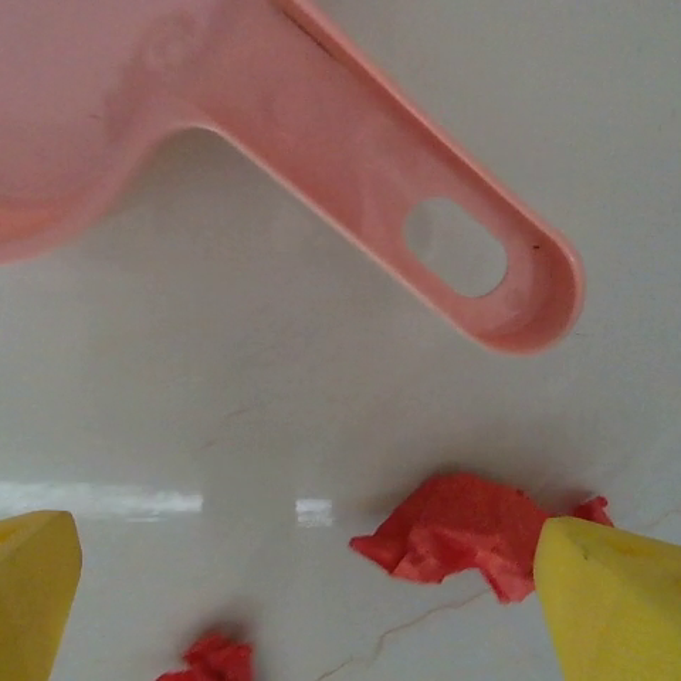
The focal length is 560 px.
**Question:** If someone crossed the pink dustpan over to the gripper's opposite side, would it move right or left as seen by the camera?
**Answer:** right

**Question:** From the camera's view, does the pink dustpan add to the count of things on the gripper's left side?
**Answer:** yes

